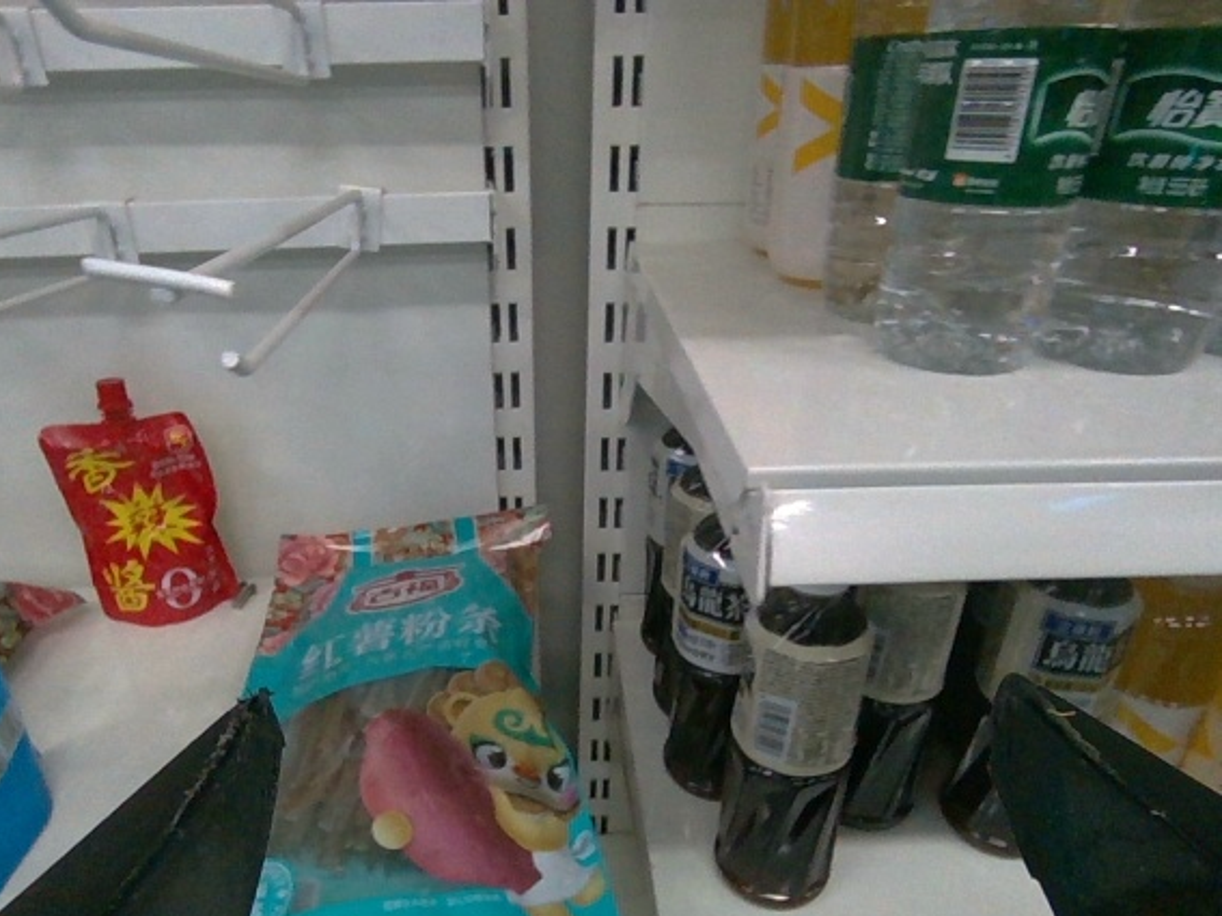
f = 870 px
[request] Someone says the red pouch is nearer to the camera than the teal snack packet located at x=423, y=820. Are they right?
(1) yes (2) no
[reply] 2
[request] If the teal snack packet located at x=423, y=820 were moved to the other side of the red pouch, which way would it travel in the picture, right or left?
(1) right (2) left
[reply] 2
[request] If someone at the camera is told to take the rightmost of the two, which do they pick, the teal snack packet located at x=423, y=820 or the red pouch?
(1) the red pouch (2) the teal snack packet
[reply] 2
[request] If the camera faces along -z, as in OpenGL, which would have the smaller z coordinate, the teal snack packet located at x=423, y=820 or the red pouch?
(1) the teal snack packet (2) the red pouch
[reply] 2
